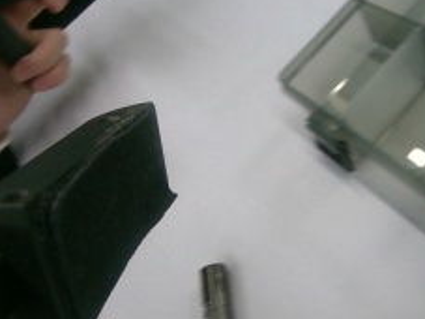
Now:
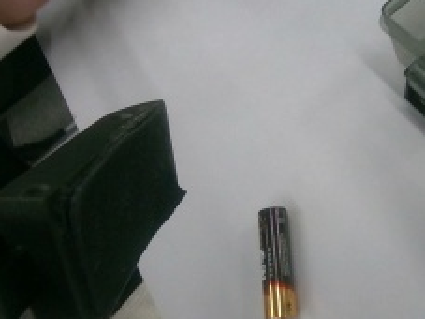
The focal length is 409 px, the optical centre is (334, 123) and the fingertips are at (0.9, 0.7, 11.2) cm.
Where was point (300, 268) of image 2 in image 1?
[240, 316]
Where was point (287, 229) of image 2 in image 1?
[225, 282]
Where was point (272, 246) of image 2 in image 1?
[211, 301]
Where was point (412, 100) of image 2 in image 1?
[324, 149]
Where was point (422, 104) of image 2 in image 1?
[328, 151]
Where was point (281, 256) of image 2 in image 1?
[220, 307]
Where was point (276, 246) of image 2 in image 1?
[214, 300]
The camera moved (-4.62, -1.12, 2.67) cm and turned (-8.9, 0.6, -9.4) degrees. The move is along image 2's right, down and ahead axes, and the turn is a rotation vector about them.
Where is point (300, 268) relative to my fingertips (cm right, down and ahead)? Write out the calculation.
Match in image 1: (240, 316)
Lens distortion: small
Corrected for the turn = (240, 316) rotated by (8.9, -0.6, 9.4) degrees = (217, 227)
Disparity in x = 217 - 300 = -83 px
Pixels from centre = 217 - 334 = -117 px
Depth = (focal length * move right - pixels from centre * move ahead) / disparity = (409 * (-4.62) - (-117) * 2.67) / (-83) = (-1889.58 - (-312.39)) / (-83) = -1577.19 / (-83) = 19.0 cm
Right of the camera = (x - centre x) * depth / focal length = (300 - 334) * 19.0 / 409 = -1.6 cm
Down from the camera = (y - centre y) * depth / focal length = (268 - 123) * 19.0 / 409 = 6.7 cm
From the fingertips = (right, down, depth) - fingertips = (-1.6, 6.7, 19.0) - (0.9, 0.7, 11.2) = (-2.5, 6.0, 7.8) cm
Between the fingers? no
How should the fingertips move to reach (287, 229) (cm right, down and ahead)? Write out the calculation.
Match in image 1: (225, 282)
Lens distortion: small
Corrected for the turn = (225, 282) rotated by (8.9, -0.6, 9.4) degrees = (207, 194)
Disparity in x = 207 - 287 = -80 px
Pixels from centre = 207 - 334 = -127 px
Depth = (focal length * move right - pixels from centre * move ahead) / disparity = (409 * (-4.62) - (-127) * 2.67) / (-80) = (-1889.58 - (-339.09)) / (-80) = -1550.49 / (-80) = 19.4 cm
Right of the camera = (x - centre x) * depth / focal length = (287 - 334) * 19.4 / 409 = -2.2 cm
Down from the camera = (y - centre y) * depth / focal length = (229 - 123) * 19.4 / 409 = 5.0 cm
From the fingertips = (right, down, depth) - fingertips = (-2.2, 5.0, 19.4) - (0.9, 0.7, 11.2) = (-3.1, 4.3, 8.2) cm
Between the fingers? no
